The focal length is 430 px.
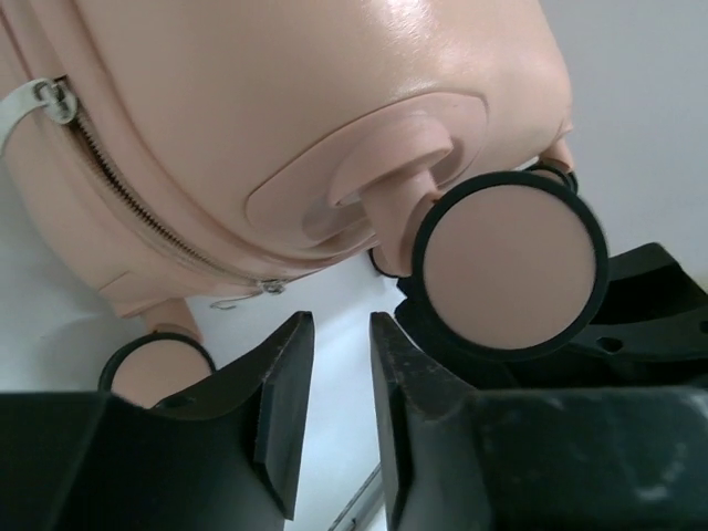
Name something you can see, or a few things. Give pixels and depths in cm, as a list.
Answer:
- caster wheel [509,267]: 12.2 cm

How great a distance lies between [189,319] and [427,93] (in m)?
0.181

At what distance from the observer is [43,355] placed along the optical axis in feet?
0.720

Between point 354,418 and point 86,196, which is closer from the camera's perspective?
point 86,196

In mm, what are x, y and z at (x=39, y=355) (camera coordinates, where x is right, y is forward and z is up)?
(-162, 218, -43)

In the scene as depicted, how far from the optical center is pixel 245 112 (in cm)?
13.0

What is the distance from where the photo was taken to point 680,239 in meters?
0.597

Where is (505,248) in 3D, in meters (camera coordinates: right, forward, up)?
(0.041, 0.121, 0.007)

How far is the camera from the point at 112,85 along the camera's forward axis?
5.63 inches

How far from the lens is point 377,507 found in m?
0.370

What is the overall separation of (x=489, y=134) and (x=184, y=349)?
7.13 inches

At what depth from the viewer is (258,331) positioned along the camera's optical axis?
335 mm

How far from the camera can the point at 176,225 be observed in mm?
157

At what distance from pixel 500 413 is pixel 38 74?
18.7 cm

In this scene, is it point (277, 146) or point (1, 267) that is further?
point (1, 267)

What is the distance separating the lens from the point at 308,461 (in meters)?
0.330

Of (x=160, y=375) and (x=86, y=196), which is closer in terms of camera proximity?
(x=86, y=196)

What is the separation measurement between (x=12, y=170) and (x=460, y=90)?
0.181 metres
